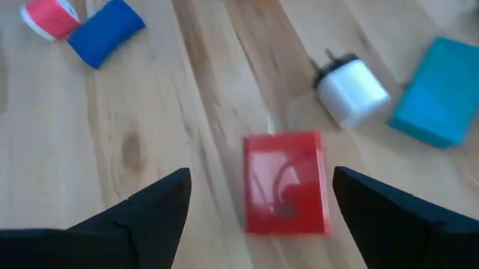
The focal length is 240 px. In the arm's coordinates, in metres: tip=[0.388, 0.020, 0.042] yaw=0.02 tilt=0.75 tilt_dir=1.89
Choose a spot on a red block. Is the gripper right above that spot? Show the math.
Red block: pixel (285, 181)
Going straight down, the gripper lands at: (275, 184)
Gap right in the image ≈ 0.005 m
Gap up in the image ≈ 0.002 m
Image right, in the arm's axes = (cos(yaw), sin(yaw)) = (cos(0.02), sin(0.02)) = (1.000, 0.020)
Image up, in the arm's axes = (-sin(yaw), cos(yaw)) = (-0.020, 1.000)
Move = gap right × image right + gap up × image up = 0.005 × (1.000, 0.020) + 0.002 × (-0.020, 1.000) = (0.005, 0.002) m
Goal = tip + move = (0.388, 0.020) + (0.005, 0.002) = (0.393, 0.022) m
Distance to move = √(0.005² + 0.002²) = 0.005 m
Lined up (within 0.02 m)? 0.005 < 0.02, so yes
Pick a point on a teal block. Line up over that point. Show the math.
Teal block: pixel (439, 91)
Going straight down, the gripper lands at: (275, 184)
Gap right in the image ≈ 0.096 m
Gap up in the image ≈ 0.053 m
Image right, in the arm's axes = (cos(yaw), sin(yaw)) = (cos(0.02), sin(0.02)) = (1.000, 0.020)
Image up, in the arm's axes = (-sin(yaw), cos(yaw)) = (-0.020, 1.000)
Move = gap right × image right + gap up × image up = 0.096 × (1.000, 0.020) + 0.053 × (-0.020, 1.000) = (0.095, 0.055) m
Goal = tip + move = (0.388, 0.020) + (0.095, 0.055) = (0.483, 0.075) m
Distance to move = √(0.095² + 0.055²) = 0.110 m
Lined up before the move (within 0.02 m)? 0.110 ≥ 0.02, so no
